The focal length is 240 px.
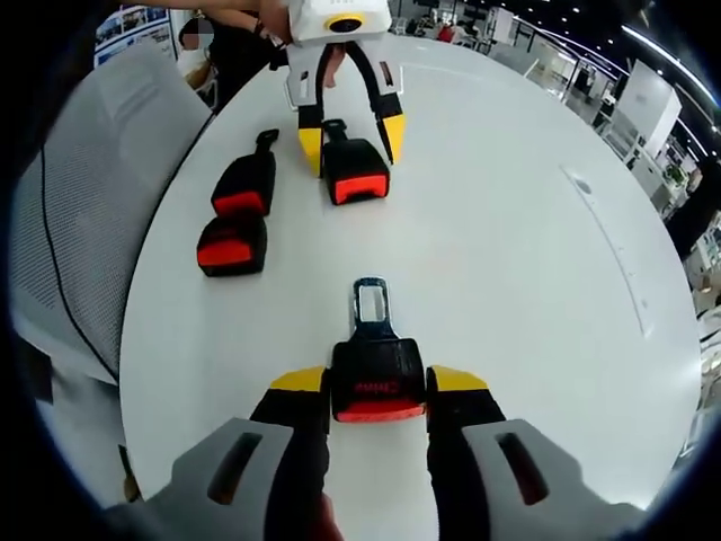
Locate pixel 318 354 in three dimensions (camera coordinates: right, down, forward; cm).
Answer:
(-3.2, 5.4, 14.4)

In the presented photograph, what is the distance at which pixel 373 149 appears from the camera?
19.6 cm

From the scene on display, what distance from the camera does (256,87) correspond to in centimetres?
39.1

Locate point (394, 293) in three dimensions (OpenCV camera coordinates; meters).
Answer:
(0.019, 0.016, 0.167)

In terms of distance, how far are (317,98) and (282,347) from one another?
0.202 m

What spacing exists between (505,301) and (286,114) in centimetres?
38.0

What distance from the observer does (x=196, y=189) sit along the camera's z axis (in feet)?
0.709

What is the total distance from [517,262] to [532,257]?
23 mm

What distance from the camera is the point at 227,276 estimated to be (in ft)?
0.543

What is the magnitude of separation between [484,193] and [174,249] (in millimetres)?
326

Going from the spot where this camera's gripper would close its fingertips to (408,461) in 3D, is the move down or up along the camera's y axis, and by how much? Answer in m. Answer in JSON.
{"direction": "down", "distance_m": 0.056}

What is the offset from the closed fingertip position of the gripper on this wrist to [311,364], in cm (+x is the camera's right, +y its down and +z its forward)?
(-4.0, -0.2, 1.5)

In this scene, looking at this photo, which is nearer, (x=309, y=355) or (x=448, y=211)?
(x=309, y=355)

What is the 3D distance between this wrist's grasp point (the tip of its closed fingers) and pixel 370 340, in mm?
23

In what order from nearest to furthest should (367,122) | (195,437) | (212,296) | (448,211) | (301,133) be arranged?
(195,437) < (212,296) < (301,133) < (448,211) < (367,122)

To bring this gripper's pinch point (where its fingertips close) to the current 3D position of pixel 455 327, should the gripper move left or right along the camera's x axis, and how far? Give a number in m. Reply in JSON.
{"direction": "right", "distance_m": 0.057}

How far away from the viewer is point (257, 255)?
6.11 inches

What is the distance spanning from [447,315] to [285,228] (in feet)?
0.477

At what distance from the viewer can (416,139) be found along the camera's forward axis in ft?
0.880

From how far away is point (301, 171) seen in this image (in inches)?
8.96

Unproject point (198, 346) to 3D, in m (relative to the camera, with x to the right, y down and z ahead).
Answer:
(-0.124, 0.056, 0.137)

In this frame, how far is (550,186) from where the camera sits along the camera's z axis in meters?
0.257

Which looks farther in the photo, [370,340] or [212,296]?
[212,296]

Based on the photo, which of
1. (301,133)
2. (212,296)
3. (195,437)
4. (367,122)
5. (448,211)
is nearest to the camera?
(195,437)

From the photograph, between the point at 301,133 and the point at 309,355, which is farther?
the point at 301,133

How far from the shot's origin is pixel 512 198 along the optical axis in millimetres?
231

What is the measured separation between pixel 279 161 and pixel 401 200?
0.143m
